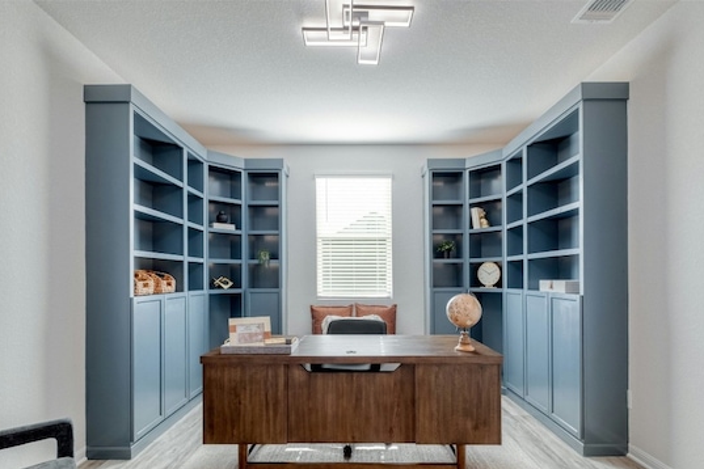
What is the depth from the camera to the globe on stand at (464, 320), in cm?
243.8
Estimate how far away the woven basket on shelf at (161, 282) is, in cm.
355.5
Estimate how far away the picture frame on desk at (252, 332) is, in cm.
244.5
